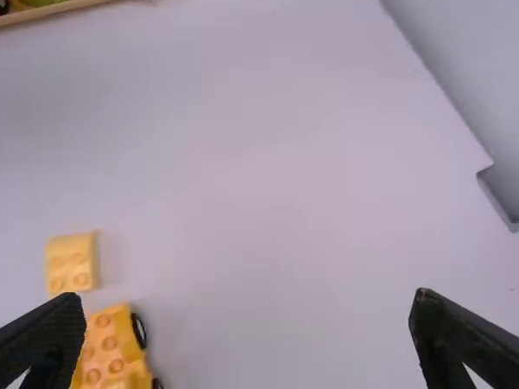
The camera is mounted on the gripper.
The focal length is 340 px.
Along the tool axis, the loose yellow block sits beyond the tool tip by 12.8 cm.
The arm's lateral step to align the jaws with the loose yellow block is 12.9 cm left.
